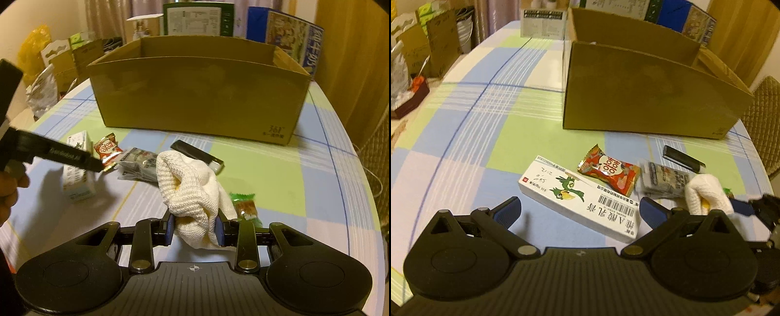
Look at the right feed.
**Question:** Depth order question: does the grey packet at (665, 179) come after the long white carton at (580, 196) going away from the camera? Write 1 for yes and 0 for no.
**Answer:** 1

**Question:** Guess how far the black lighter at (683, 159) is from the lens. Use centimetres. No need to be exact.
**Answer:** 25 cm

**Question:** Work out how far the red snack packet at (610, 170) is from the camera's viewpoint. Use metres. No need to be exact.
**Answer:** 0.21 m

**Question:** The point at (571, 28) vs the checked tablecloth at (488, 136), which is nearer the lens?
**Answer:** The point at (571, 28)

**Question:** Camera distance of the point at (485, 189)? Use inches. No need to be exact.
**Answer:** 7 in

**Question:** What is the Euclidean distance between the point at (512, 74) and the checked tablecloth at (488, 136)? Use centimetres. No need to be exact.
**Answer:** 16 cm

